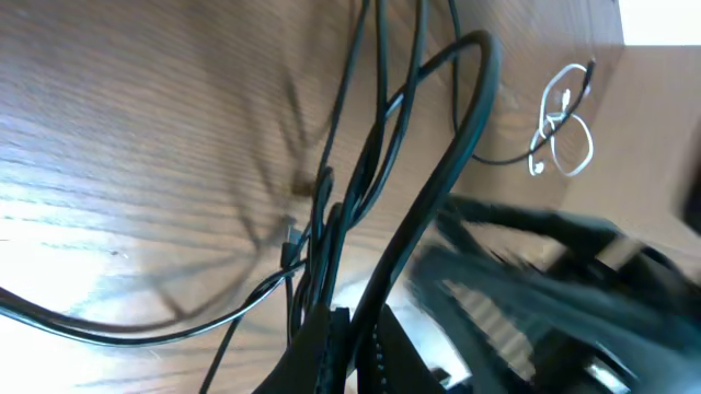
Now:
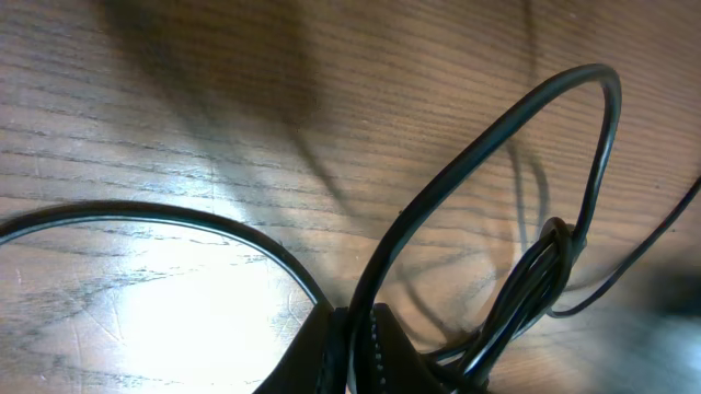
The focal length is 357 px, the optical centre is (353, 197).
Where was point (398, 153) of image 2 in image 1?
[166, 165]
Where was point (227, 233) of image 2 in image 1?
out of view
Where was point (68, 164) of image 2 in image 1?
out of view
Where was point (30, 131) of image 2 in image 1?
out of view
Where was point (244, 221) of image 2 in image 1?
out of view
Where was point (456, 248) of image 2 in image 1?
[229, 252]
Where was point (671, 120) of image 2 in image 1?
[401, 164]
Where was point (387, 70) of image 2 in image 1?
[154, 95]
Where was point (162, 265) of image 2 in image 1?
out of view
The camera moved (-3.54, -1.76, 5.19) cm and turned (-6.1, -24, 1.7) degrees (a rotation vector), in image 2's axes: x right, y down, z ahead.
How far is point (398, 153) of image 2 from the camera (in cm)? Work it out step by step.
Match in image 1: (166, 165)
Lens distortion: small
Corrected for the turn = (166, 165) rotated by (6.1, 24, -1.7) degrees = (328, 134)
Disparity in x = 328 − 398 = -70 px
Pixels from centre = 328 − 353 = -25 px
Depth = (focal length × move right − pixels from centre × move ahead) ÷ disparity = (357 × (-3.54) − (-25) × 5.19) ÷ (-70) = (-1263.78 − (-129.75)) ÷ (-70) = -1134.03 ÷ (-70) = 16.2 cm
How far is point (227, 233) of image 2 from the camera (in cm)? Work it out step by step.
Match in image 1: out of view, so can't triangulate
Depth ≈ 14.2 cm
